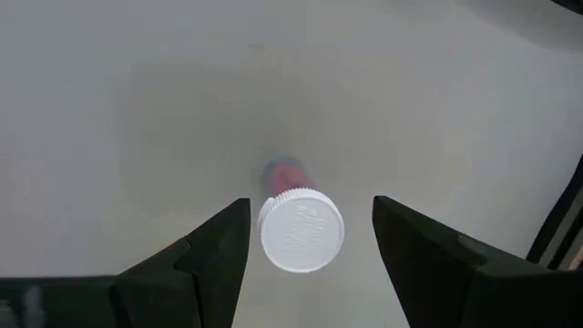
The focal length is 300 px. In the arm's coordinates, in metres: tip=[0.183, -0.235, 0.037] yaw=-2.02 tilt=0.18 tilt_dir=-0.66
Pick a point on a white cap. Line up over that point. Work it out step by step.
White cap: pixel (301, 230)
Where the gripper would land: (318, 211)
Gap right in the picture: about -0.007 m
Gap up in the picture: about -0.001 m
Picture right, in the arm's axes = (cos(yaw), sin(yaw)) = (cos(-2.02), sin(-2.02)) = (-0.434, -0.901)
Picture up, in the arm's axes = (-sin(yaw), cos(yaw)) = (0.901, -0.434)
Move = gap right * picture right + gap up * picture up = -0.007 * (-0.434, -0.901) + (-0.001) * (0.901, -0.434) = (0.002, 0.007) m
Goal = tip + move = (0.183, -0.235) + (0.002, 0.007) = (0.185, -0.228) m
Length of the move = sqrt(0.002^2 + 0.007^2) = 0.007 m
Already lined up (within 0.02 m)? 0.007 < 0.02, so yes
